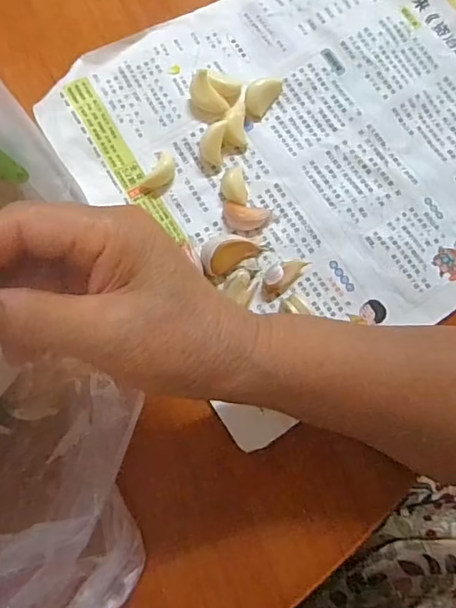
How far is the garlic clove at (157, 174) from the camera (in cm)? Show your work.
Endpoints: (170, 153), (144, 196)
Real size ≈ 3.3 cm
Size in pixels = sqrt((170 - 144)^2 + (196 - 153)^2) = 50 px
Focal length ≈ 510 px
Distance from the camera = focal length * real size / size in pixels = 510 * 3.3 / 50 = 33.7 cm
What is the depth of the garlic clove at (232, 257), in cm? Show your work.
Endpoints: (205, 275), (258, 242)
Real size ≈ 4.0 cm
Size in pixels = sqrt((258 - 205)^2 + (275 - 242)^2) = 62 px
Distance from the camera = focal length * real size / size in pixels = 510 * 4.0 / 62 = 32.9 cm
